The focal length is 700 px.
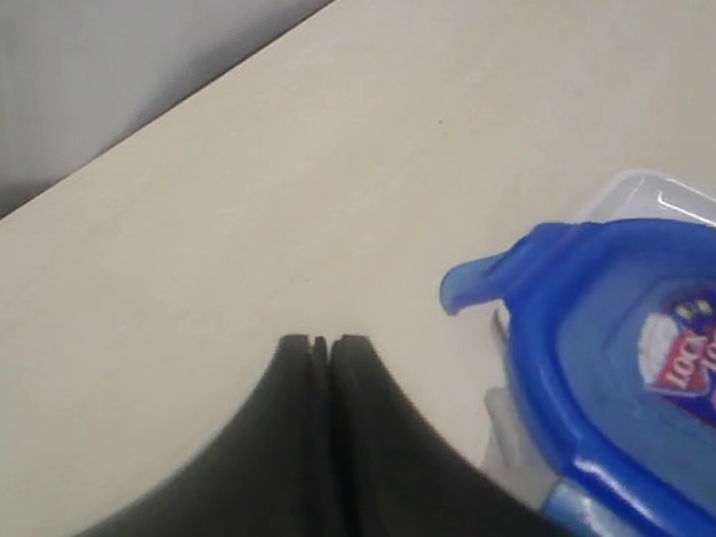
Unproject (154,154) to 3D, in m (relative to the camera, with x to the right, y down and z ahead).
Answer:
(-0.132, -0.074, 0.453)

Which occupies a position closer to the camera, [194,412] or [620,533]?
[620,533]

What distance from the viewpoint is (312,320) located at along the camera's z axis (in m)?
0.365

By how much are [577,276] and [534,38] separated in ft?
1.697

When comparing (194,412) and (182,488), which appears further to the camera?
(194,412)

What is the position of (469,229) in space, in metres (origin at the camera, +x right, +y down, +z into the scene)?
(0.067, -0.024, 0.425)

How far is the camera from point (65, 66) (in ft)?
1.339

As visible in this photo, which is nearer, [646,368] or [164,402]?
[646,368]

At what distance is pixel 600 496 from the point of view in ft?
0.374

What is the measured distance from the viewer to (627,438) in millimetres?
118

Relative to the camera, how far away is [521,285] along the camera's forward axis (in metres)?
0.143

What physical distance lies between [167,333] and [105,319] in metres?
0.033

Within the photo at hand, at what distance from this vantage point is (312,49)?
1.861ft

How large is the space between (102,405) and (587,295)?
9.75 inches

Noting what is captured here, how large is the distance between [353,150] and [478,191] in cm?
8.8

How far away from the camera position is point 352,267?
394 millimetres

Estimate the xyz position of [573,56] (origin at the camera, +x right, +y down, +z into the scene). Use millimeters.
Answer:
(179, -177, 590)

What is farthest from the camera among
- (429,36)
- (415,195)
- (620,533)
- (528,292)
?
(429,36)

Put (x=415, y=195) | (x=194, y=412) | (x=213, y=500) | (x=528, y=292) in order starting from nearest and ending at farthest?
(x=213, y=500) < (x=528, y=292) < (x=194, y=412) < (x=415, y=195)

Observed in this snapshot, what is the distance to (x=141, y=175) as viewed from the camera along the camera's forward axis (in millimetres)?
437

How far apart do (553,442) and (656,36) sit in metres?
0.603

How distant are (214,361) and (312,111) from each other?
227 mm

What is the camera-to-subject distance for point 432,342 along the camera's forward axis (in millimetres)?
361
